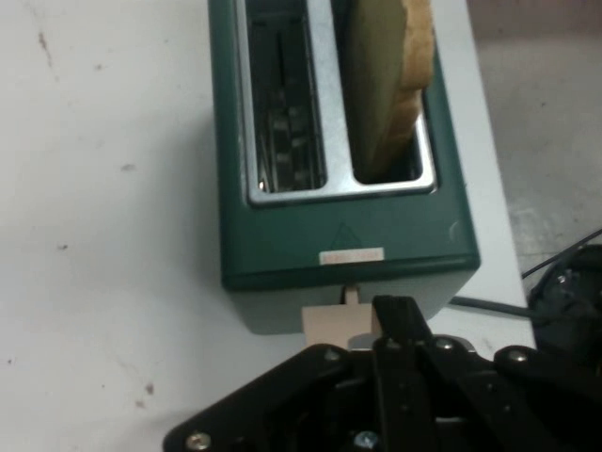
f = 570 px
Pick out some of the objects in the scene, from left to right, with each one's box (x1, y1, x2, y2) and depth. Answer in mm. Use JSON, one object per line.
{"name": "green toaster", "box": [209, 0, 480, 315], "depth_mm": 279}
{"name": "bread slice", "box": [341, 0, 435, 183], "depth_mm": 285}

